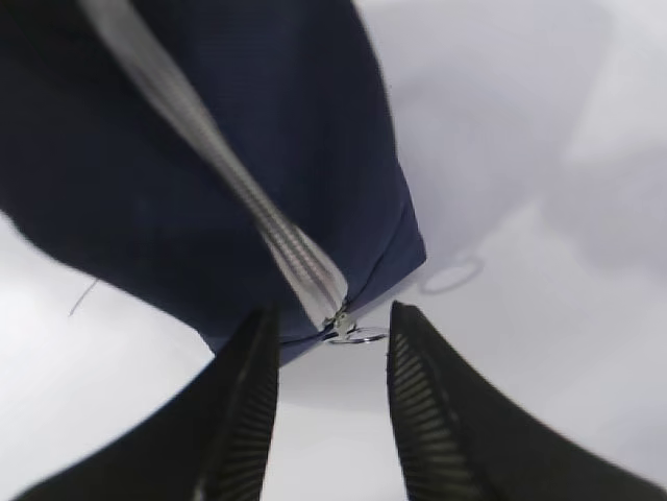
From the camera, how far is the spot at x=151, y=359?
0.304 m.
Find the depth of the spot at x=493, y=337.
0.281 m.
The spot at x=151, y=359 to the spot at x=297, y=378, how far?
0.089 m.
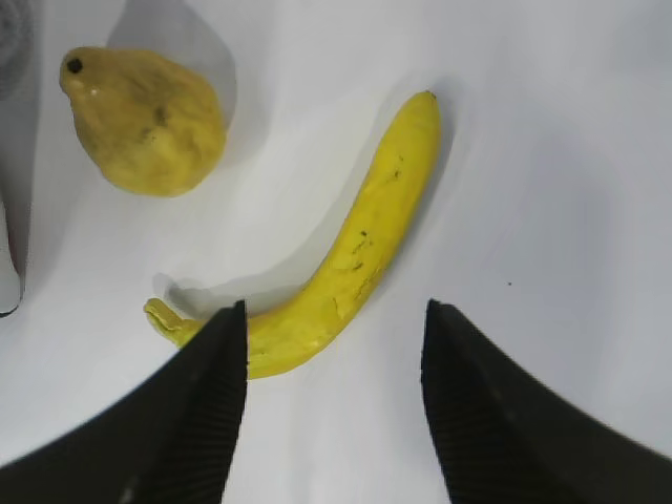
From the camera, how far is the spot at x=452, y=461?
0.100 m.
Find the depth of the spot at x=382, y=47.
0.299 m.
The spot at x=376, y=454 to the spot at x=496, y=149, how far?
0.197 m.
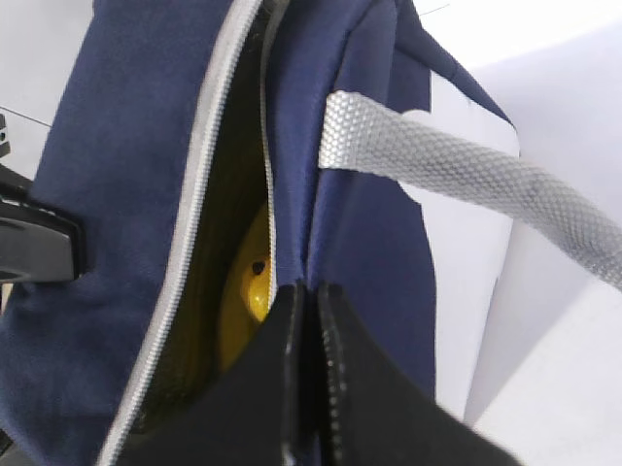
From the camera, how far is the spot at x=503, y=89?
0.319 m.
Find the depth of the spot at x=330, y=247.
0.114 m.
The spot at x=333, y=179 to the spot at x=330, y=247, how far?
0.016 m.
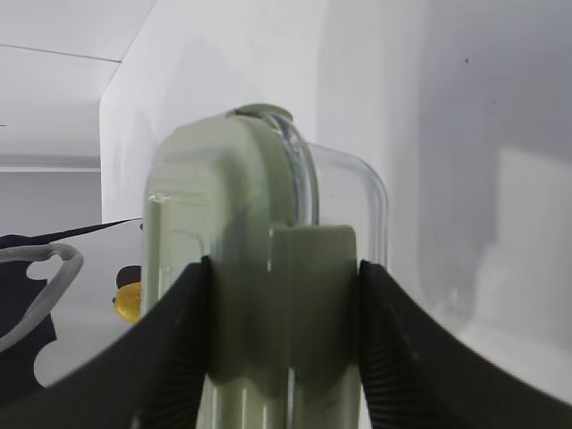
From the camera, how far is the spot at x=378, y=230?
0.218 m.
Find the depth of the spot at x=82, y=77.
0.761 m.
The spot at x=31, y=145 to the spot at x=82, y=77, how far?
0.429 m.
